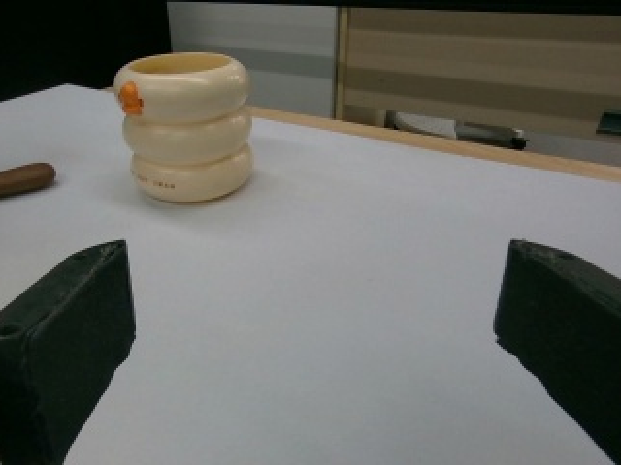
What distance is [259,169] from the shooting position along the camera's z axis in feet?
1.280

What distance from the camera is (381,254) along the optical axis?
0.920 ft

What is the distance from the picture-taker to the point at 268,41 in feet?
5.005

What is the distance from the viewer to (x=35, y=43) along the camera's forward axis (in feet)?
4.327

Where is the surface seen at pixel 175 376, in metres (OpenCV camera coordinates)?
(-0.064, 0.068, 0.194)

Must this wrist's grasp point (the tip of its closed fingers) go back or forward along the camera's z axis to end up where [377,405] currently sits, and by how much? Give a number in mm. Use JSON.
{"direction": "forward", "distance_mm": 73}

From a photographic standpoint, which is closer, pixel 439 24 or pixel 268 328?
pixel 268 328

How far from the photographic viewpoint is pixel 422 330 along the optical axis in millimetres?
224

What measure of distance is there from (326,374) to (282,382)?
0.070 feet

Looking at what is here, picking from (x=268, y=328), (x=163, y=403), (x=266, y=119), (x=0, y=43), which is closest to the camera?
(x=163, y=403)

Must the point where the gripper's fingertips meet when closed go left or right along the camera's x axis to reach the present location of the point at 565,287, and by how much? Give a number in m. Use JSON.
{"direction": "right", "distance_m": 0.049}

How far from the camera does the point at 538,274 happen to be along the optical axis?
91 millimetres

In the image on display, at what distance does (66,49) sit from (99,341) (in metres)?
1.693

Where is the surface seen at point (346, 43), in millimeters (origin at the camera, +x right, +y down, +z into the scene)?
(121, -650, 1458)

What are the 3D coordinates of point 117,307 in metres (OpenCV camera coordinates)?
(-0.039, 0.015, 0.083)

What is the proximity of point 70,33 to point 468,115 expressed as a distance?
1.380 meters

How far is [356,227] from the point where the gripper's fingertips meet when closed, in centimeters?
19.7

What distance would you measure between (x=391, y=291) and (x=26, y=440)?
21.0cm

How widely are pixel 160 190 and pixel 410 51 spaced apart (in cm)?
127.6

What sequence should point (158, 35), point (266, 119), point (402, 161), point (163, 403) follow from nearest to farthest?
point (163, 403) < point (402, 161) < point (266, 119) < point (158, 35)

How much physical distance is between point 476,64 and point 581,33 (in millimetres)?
261

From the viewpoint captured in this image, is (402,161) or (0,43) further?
(0,43)

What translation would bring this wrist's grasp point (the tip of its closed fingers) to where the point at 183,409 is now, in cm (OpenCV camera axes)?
(-5.5, 7.1, 6.7)

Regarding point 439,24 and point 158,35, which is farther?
point 158,35

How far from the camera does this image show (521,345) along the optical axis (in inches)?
3.82

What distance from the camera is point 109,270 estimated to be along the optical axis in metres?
0.080

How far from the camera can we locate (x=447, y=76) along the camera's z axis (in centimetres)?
137.9
